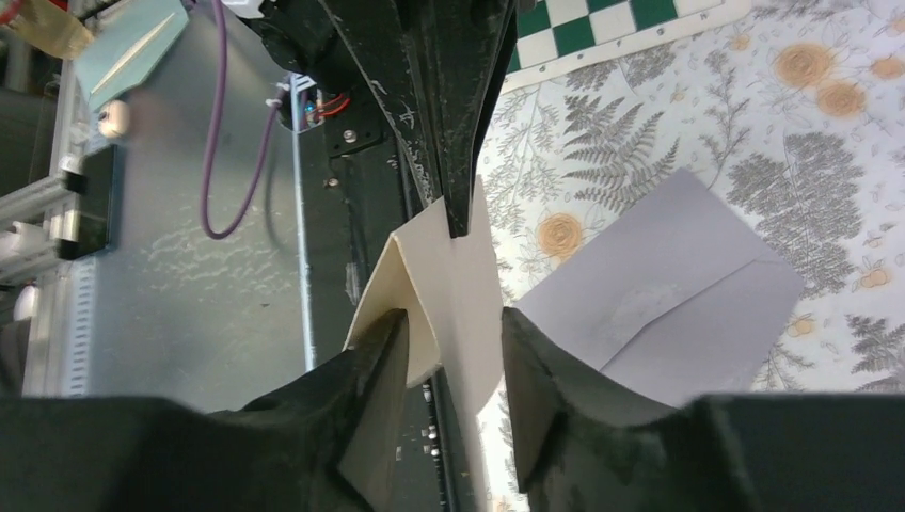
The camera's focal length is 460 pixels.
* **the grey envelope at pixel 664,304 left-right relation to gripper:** Right
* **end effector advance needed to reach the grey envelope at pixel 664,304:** 12.8 centimetres
